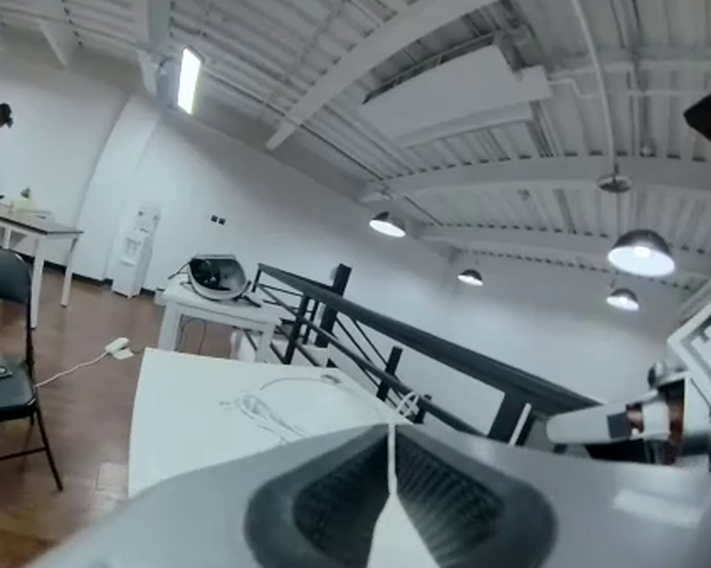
A string stretched from pixel (535, 227) to pixel (212, 326) would measure 443 cm.
As for pixel (152, 289) and pixel (530, 116), the farther away is pixel (152, 289).
distance from pixel (311, 110) to pixel (400, 192) is roughly 169 cm
The image puts pixel (212, 326) at a depth of 185 cm.
